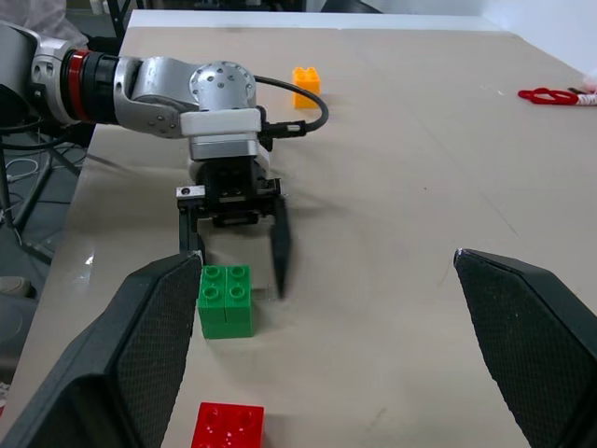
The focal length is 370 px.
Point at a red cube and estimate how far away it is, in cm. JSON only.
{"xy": [225, 425], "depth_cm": 17.4}
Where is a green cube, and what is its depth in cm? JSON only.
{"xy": [237, 302], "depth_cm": 22.4}
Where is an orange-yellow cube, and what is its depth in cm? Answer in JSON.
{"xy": [305, 79], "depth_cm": 44.9}
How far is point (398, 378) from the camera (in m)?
0.228
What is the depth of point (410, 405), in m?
0.216
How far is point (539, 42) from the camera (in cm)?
67.7
